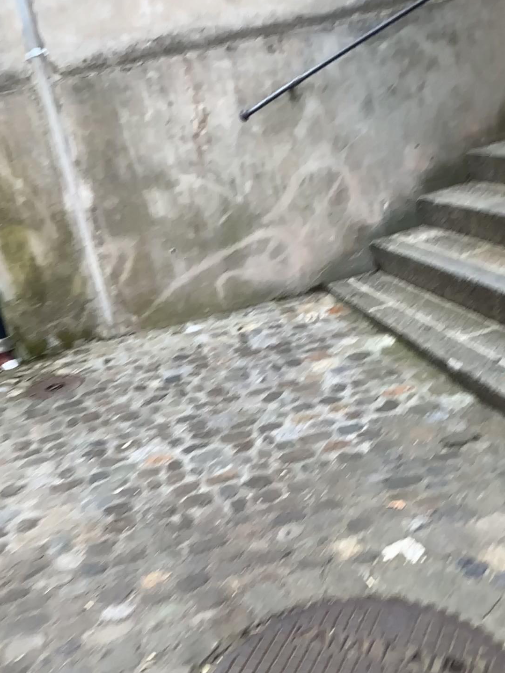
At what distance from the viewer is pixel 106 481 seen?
8.09 ft

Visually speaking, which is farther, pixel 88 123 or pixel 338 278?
pixel 338 278

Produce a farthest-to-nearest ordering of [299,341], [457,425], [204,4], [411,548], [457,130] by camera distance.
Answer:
[457,130]
[204,4]
[299,341]
[457,425]
[411,548]

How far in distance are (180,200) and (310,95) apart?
0.85m

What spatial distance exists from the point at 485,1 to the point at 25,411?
3040mm

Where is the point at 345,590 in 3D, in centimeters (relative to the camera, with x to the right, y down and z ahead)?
(22, 61, 178)

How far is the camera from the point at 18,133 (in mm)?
3665

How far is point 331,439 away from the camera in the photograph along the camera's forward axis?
2.44m

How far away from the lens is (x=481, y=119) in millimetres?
4019

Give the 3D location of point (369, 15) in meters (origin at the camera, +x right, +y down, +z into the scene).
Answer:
(0.59, -1.62, 3.81)

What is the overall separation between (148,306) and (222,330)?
1.83ft

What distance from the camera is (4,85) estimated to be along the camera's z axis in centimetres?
362

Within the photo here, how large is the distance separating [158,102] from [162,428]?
5.92 feet

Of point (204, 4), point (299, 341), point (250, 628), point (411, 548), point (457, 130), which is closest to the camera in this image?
point (250, 628)

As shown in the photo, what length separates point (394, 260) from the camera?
3.77 meters

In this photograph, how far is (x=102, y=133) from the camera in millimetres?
3724

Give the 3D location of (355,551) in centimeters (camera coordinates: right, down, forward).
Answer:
(26, 55, 189)

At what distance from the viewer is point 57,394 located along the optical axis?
321cm

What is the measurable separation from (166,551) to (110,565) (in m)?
0.16

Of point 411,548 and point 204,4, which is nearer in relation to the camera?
point 411,548

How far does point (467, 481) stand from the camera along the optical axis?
2078 millimetres

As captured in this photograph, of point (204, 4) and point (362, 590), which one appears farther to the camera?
point (204, 4)

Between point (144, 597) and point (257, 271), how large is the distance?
7.68 ft
